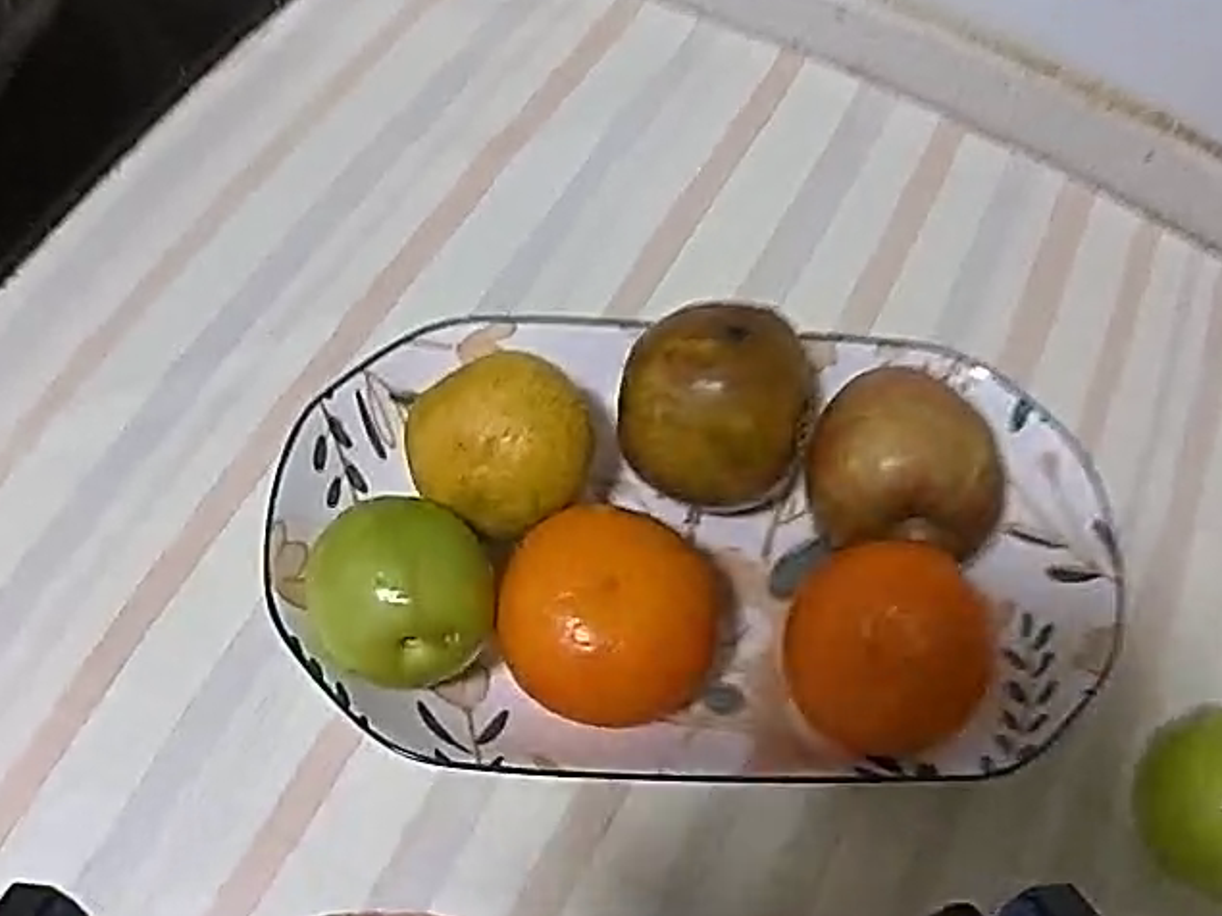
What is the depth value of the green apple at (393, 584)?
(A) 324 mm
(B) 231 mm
(A)
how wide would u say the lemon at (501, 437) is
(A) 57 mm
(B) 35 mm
(A)
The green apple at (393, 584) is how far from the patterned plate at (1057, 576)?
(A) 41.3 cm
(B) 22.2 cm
(B)
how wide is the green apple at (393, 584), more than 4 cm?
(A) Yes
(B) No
(A)
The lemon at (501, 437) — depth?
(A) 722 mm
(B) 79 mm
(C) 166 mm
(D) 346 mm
(D)
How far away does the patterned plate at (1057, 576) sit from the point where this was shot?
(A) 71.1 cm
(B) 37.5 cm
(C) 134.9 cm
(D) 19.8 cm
(B)
